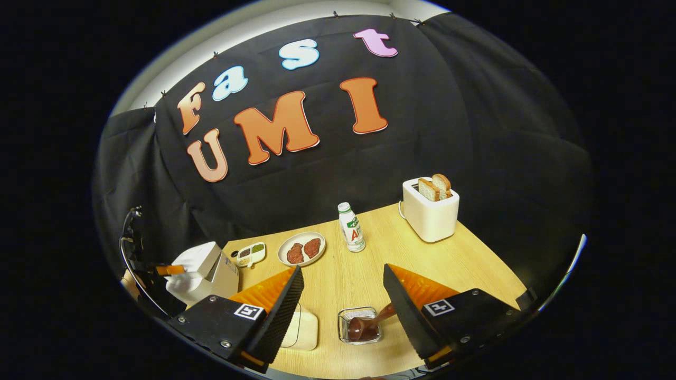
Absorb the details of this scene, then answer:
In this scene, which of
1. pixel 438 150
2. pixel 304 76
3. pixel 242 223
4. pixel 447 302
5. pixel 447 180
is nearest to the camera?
pixel 447 302

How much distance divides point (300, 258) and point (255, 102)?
0.820 meters

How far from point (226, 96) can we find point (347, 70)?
2.118ft

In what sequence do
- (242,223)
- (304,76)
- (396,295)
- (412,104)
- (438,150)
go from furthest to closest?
1. (242,223)
2. (438,150)
3. (412,104)
4. (304,76)
5. (396,295)

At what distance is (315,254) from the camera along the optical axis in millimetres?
558

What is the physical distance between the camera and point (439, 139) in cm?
75.3

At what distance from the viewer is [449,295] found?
0.237ft

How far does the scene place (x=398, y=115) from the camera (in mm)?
721

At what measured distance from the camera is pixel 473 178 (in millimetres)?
777

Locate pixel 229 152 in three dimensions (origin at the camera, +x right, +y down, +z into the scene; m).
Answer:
(-0.580, -0.245, 0.752)

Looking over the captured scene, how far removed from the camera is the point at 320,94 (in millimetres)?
660

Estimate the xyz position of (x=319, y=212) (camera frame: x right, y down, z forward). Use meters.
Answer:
(-0.099, 0.123, 0.918)

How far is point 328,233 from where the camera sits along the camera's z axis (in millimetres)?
678

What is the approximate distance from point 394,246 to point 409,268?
0.371ft

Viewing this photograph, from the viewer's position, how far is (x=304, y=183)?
33.16 inches

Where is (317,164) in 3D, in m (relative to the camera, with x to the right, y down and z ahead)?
(-0.098, -0.156, 0.805)

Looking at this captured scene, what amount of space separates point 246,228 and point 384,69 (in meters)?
1.323

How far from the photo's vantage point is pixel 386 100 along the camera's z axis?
27.03 inches

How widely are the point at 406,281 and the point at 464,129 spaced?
103.5 centimetres

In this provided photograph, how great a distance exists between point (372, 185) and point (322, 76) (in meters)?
0.675

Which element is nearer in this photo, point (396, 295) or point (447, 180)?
point (396, 295)

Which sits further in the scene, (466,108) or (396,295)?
(466,108)

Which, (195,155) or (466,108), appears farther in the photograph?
(195,155)
